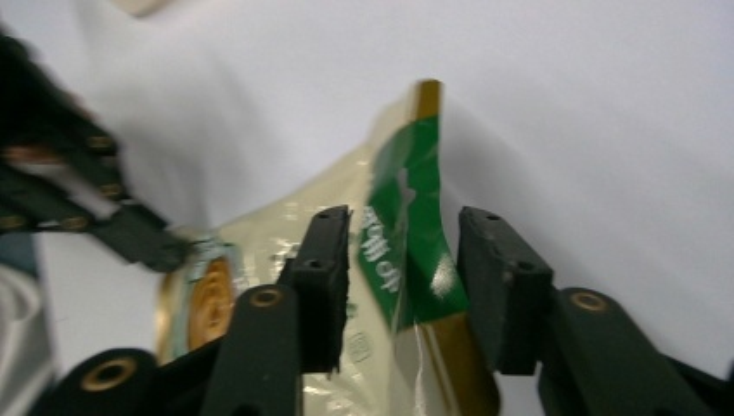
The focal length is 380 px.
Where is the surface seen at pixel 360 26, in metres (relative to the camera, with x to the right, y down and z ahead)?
(-0.004, -0.116, 0.241)

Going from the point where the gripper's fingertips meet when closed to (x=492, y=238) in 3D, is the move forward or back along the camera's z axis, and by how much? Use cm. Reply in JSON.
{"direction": "back", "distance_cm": 2.8}

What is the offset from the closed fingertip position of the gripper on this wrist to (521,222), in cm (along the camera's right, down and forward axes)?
(5.7, 0.0, 4.6)

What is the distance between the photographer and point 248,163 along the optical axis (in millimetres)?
222

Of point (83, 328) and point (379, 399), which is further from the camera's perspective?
point (83, 328)

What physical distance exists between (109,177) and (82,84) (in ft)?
0.709

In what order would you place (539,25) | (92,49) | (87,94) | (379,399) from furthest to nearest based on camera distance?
(92,49), (87,94), (539,25), (379,399)

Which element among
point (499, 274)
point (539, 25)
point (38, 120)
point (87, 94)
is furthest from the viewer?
point (87, 94)

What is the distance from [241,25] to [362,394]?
0.271 metres

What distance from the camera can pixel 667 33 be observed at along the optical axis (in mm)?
172

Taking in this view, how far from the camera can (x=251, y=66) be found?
260mm

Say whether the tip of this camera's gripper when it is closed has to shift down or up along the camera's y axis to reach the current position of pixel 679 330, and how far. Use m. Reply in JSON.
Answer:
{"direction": "down", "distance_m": 0.035}

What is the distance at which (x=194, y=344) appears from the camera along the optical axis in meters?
0.163

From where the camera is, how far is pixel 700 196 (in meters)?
0.141

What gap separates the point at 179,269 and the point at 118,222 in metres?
0.035

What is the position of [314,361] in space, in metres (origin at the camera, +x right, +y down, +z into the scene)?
(-0.011, 0.031, 0.076)

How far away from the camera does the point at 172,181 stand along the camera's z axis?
0.237 m

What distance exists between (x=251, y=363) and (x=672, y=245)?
154mm

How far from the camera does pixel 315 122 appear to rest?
21.9 cm

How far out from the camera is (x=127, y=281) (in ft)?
0.700

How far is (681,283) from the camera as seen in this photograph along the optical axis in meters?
0.132

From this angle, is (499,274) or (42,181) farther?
(42,181)

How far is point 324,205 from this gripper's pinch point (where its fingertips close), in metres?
0.077

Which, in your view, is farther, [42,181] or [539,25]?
[539,25]

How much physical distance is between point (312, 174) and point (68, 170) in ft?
0.379

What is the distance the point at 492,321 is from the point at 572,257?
8.7 cm

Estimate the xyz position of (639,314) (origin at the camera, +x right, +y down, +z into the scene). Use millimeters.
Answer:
(97, 38, 132)
